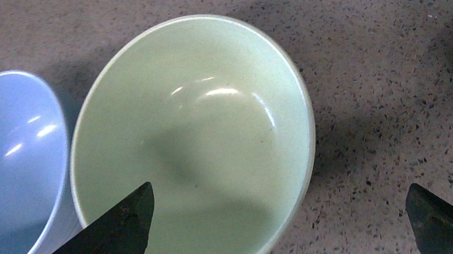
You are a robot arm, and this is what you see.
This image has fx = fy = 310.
[request] In gripper-forward terms, how far away is the blue bowl at (27, 165) from the tips in centimetres? Round it.
[reply] 11
[request] How far ahead of the fingertips is the green bowl at (193, 149), measured along the gripper's pointing direction in centimetres? Round it.
[reply] 8
[request] In order to align with the green bowl at (193, 149), should the arm translate left or right?
[reply] left
